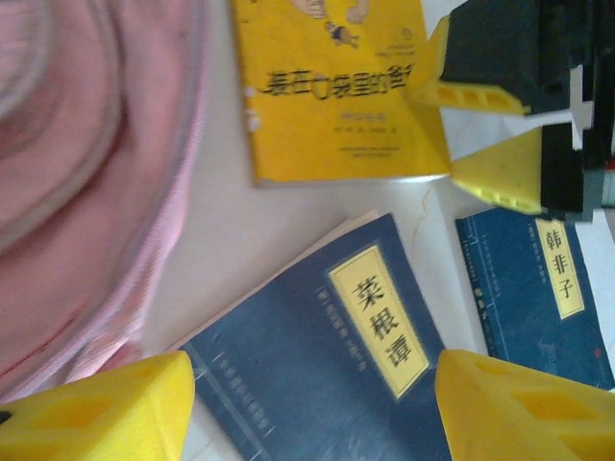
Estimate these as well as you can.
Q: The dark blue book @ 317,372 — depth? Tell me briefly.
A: Close to 0.200 meters.
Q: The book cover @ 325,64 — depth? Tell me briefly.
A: Close to 0.232 meters.
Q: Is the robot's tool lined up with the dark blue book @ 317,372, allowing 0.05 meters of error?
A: nope
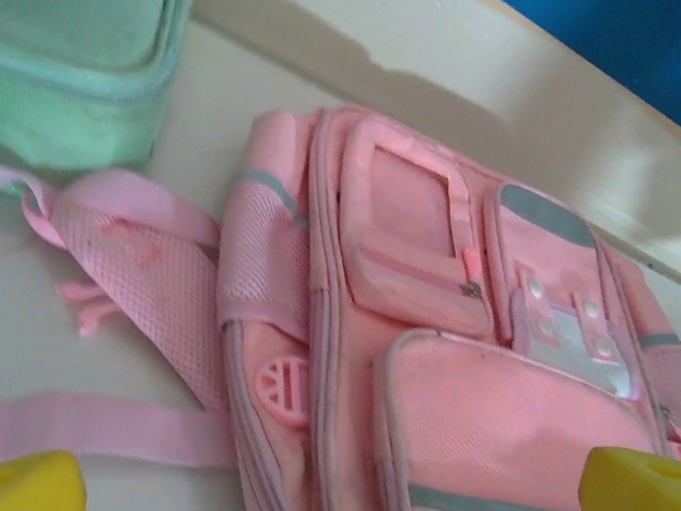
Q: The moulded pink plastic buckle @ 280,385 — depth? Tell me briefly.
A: Close to 0.229 meters.
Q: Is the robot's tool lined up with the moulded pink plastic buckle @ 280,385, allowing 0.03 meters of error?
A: nope
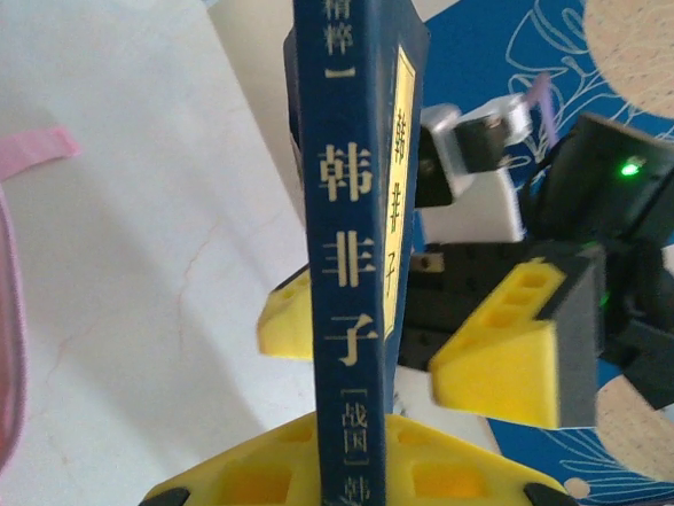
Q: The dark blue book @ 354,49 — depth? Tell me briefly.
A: Close to 0.049 meters.
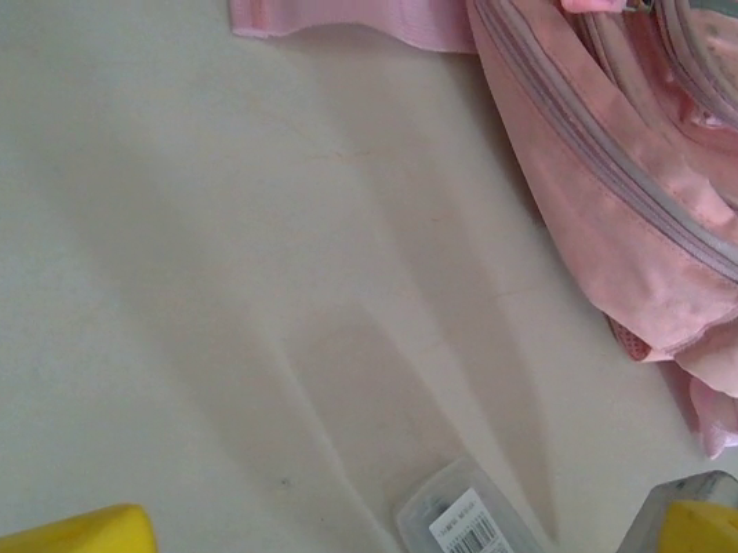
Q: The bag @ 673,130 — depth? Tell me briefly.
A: Close to 0.234 meters.
